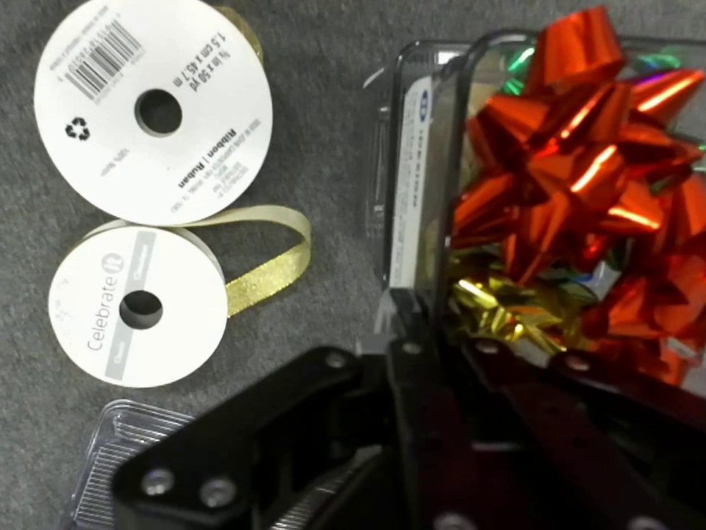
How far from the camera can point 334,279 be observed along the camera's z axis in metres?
0.294

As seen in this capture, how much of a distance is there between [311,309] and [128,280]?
0.097 metres

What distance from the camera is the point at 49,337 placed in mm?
266

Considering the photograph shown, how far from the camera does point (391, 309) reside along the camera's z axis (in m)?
0.161

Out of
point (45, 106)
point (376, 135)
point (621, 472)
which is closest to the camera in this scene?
point (621, 472)

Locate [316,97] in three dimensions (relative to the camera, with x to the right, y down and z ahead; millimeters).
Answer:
(-18, -82, 264)

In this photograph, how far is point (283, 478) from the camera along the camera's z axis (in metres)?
0.103

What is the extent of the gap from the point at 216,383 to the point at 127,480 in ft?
0.710

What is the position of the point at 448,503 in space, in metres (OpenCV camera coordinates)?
(0.013, 0.032, 0.073)

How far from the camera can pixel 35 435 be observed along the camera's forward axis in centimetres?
27.9

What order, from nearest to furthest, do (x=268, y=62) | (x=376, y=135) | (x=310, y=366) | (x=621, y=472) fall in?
1. (x=621, y=472)
2. (x=310, y=366)
3. (x=268, y=62)
4. (x=376, y=135)

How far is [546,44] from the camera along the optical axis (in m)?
0.138

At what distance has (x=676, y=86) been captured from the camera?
14.2 centimetres

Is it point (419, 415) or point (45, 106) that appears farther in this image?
point (45, 106)

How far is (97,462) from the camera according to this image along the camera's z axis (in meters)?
0.289

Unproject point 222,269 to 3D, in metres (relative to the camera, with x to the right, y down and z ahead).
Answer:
(-0.068, 0.003, 0.277)

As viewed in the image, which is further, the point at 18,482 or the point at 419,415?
the point at 18,482

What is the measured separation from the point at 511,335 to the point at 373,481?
0.076m

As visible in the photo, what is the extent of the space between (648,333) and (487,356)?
0.174 ft

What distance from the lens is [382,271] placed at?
0.974 feet

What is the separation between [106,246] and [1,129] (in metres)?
0.069

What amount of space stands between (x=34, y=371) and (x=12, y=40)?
0.519ft

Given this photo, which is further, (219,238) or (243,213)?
(219,238)
